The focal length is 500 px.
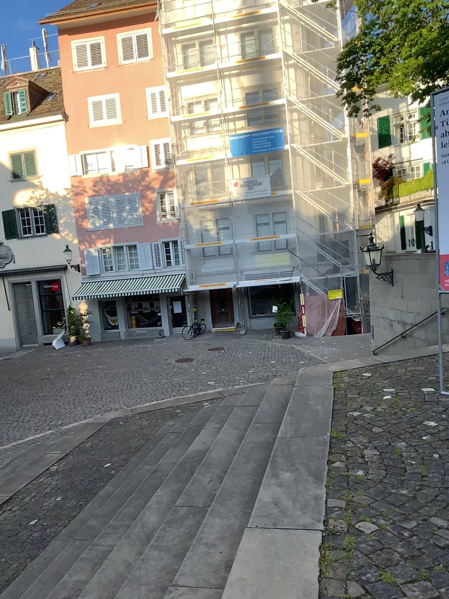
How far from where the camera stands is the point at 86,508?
15.5ft

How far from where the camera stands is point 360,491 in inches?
107

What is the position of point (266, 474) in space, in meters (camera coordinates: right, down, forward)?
(0.26, 1.09, 3.00)

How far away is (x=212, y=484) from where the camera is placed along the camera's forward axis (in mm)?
3443

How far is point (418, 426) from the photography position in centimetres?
362

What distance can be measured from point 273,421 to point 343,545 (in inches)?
82.5

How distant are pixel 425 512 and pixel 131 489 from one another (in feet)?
9.36

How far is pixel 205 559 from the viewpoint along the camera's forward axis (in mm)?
2412

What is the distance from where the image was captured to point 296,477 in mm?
2922

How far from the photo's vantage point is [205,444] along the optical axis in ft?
15.0

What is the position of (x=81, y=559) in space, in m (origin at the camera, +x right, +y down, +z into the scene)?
(-0.97, 1.82, 3.40)

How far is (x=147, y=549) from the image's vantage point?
2947mm

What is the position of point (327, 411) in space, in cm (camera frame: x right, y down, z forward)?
(86, 99, 414)

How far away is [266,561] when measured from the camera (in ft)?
6.89
